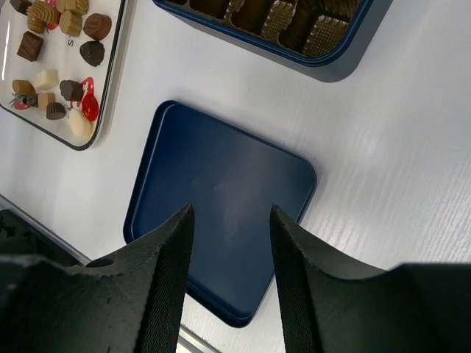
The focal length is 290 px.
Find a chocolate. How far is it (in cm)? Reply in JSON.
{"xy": [97, 27], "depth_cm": 33.1}
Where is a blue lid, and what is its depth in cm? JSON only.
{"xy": [202, 162], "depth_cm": 29.8}
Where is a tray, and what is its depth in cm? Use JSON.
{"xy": [59, 54], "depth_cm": 38.8}
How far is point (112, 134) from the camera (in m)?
0.357
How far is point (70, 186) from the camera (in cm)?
40.9
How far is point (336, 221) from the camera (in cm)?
24.1
